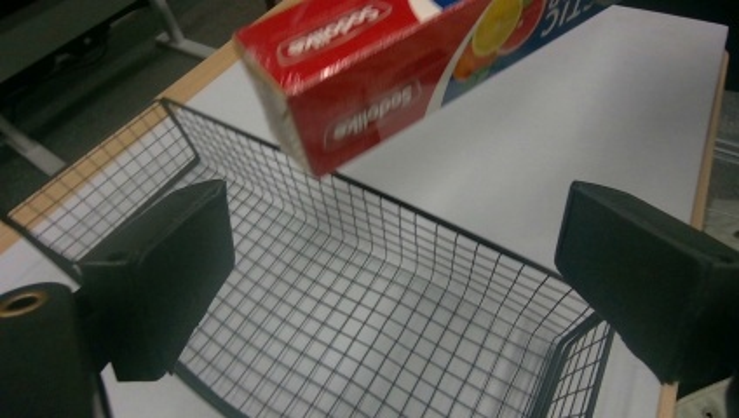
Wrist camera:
range to the surface at (349,296): 28.7 centimeters
the surface at (511,75) to the surface at (157,159) dist: 39.4 centimeters
depth order the surface at (372,152) vs the surface at (185,391) - farther: the surface at (372,152)
far object the surface at (548,129) vs the surface at (673,397): the surface at (548,129)
